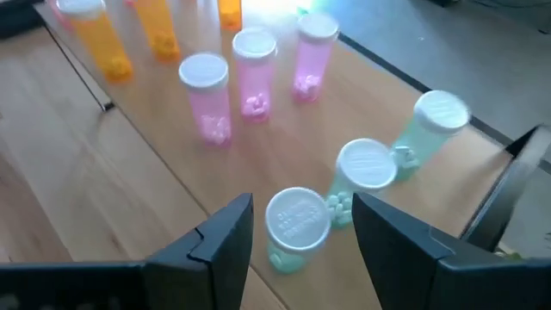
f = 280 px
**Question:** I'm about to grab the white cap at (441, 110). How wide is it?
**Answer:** About 0.027 metres.

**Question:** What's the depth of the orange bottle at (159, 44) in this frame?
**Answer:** About 0.227 metres.

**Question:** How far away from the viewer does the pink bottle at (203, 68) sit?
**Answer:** About 0.152 metres.

